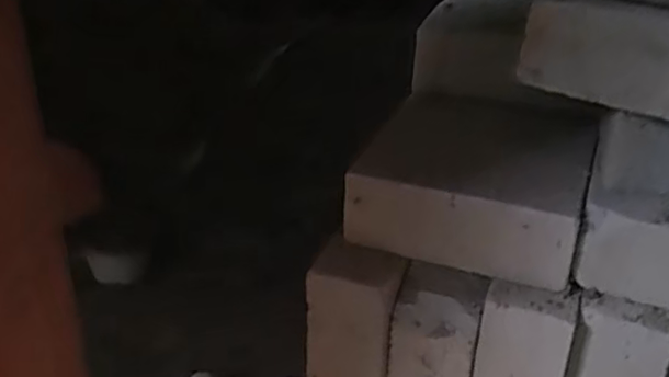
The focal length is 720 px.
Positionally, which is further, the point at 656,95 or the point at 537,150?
the point at 537,150

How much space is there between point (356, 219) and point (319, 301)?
0.256 ft

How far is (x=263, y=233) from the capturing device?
1975 mm

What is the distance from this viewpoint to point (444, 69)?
0.738 m

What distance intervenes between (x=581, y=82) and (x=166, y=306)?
162.8 centimetres

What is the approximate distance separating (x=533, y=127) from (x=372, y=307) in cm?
24.4

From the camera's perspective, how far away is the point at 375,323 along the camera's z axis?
0.619 metres

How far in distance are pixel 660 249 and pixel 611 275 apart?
0.046 m

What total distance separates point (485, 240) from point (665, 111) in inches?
6.56

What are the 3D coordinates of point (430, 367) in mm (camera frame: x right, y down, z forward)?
(83, 155, 617)

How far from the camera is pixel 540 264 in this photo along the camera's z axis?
57.0cm

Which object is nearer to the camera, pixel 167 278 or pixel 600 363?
pixel 600 363

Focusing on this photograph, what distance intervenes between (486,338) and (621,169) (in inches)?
6.88

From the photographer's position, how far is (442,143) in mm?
702

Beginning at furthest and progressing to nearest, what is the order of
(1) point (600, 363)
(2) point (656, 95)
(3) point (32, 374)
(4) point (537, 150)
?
(4) point (537, 150), (1) point (600, 363), (2) point (656, 95), (3) point (32, 374)

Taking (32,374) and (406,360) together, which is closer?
(32,374)

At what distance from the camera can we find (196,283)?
6.527 feet

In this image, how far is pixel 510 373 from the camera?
0.592 m

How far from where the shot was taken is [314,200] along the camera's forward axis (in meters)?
1.922

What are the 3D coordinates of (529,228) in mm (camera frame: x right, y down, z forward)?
(152, 31, 560)

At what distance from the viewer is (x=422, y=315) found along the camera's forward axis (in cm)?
60.5

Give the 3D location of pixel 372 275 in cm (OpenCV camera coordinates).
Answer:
(3.3, 7.5, 61.6)

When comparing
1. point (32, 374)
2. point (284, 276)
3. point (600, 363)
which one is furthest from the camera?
point (284, 276)
